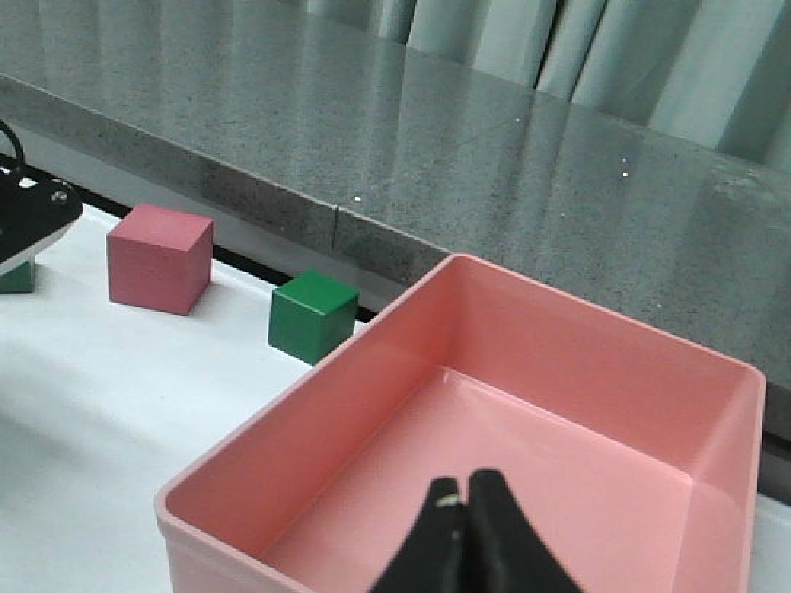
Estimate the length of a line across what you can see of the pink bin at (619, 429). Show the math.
Physical size ≈ 29.5 cm
Edge pixels: (183, 472), (755, 477)
Apparent size = √((755 − 183)² + (477 − 472)²) = 572 px
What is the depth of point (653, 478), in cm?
52.6
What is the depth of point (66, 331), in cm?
52.7
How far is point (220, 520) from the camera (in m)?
0.342
